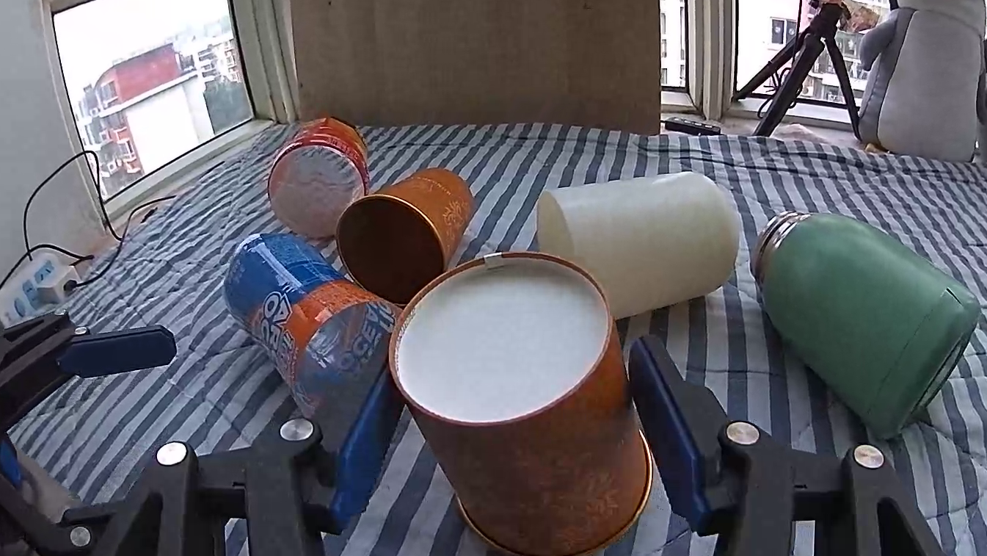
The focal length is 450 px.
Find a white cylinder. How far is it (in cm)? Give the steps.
Location: (656, 240)
Endpoints: (631, 178), (650, 309)
Size in pixels = √((650 - 631)² + (309 - 178)²) = 132 px
Physical size ≈ 6.6 cm
Distance from the camera = focal length × physical size / size in pixels = 450 × 6.6 / 132 = 22.5 cm
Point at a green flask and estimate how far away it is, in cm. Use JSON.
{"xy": [868, 313], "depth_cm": 14.2}
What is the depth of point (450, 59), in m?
0.556
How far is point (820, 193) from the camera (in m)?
0.337
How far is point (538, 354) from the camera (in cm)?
9.2
